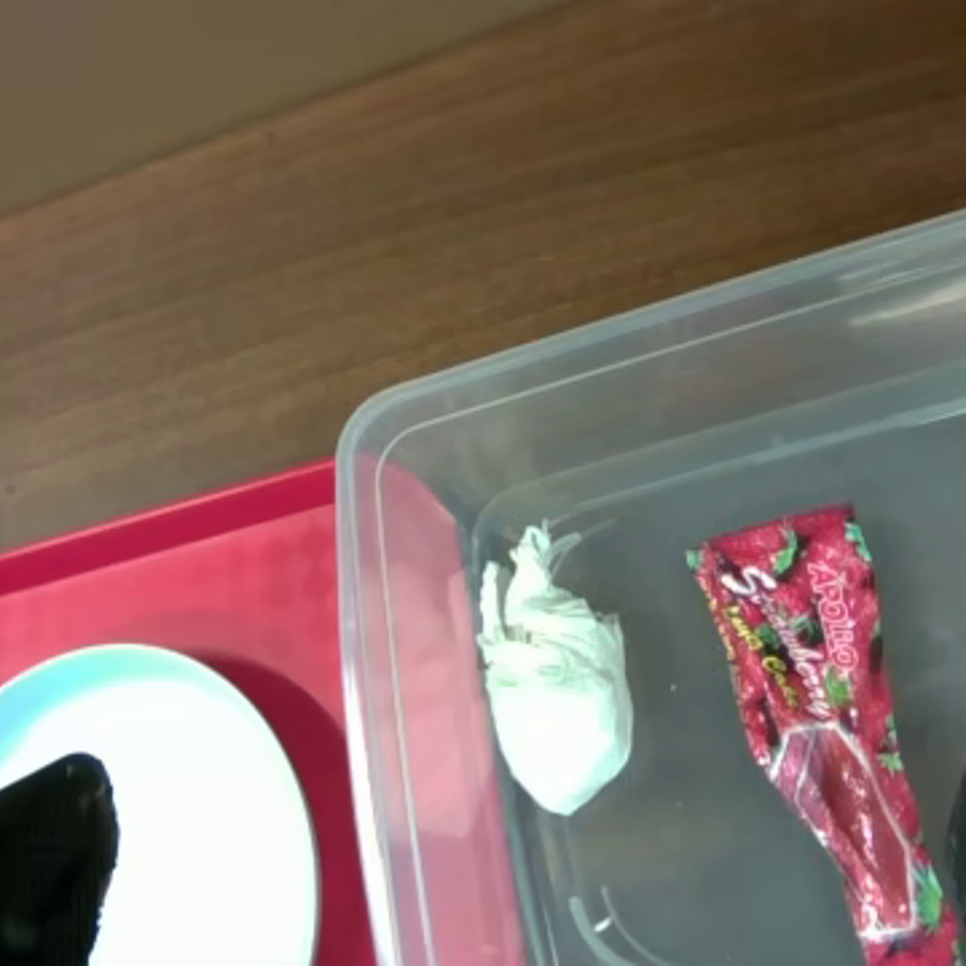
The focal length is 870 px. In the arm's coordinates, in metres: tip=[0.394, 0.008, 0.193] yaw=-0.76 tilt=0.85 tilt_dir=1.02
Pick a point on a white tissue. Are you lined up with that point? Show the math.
White tissue: pixel (548, 642)
Spot straight below the gripper: (678, 829)
Gap right in the image: about -0.035 m
Gap up in the image: about 0.055 m
Image right, in the arm's axes = (cos(yaw), sin(yaw)) = (cos(-0.76), sin(-0.76)) = (0.725, -0.689)
Image up, in the arm's axes = (-sin(yaw), cos(yaw)) = (0.689, 0.725)
Move = gap right * image right + gap up * image up = -0.035 * (0.725, -0.689) + 0.055 * (0.689, 0.725) = (0.013, 0.064) m
New position = tip + move = (0.394, 0.008) + (0.013, 0.064) = (0.407, 0.072) m
Distance to move = sqrt(0.013^2 + 0.064^2) = 0.065 m
Lined up (within 0.02 m)? 0.065 >= 0.02, so no
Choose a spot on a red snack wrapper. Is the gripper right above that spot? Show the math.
Red snack wrapper: pixel (782, 572)
Spot straight below the gripper: (678, 829)
Gap right in the image: about 0.039 m
Gap up in the image: about 0.078 m
Image right, in the arm's axes = (cos(yaw), sin(yaw)) = (cos(-0.76), sin(-0.76)) = (0.725, -0.689)
Image up, in the arm's axes = (-sin(yaw), cos(yaw)) = (0.689, 0.725)
Move = gap right * image right + gap up * image up = 0.039 * (0.725, -0.689) + 0.078 * (0.689, 0.725) = (0.082, 0.030) m
New position = tip + move = (0.394, 0.008) + (0.082, 0.030) = (0.476, 0.038) m
Distance to move = sqrt(0.082^2 + 0.030^2) = 0.087 m
Lined up (within 0.02 m)? 0.087 >= 0.02, so no
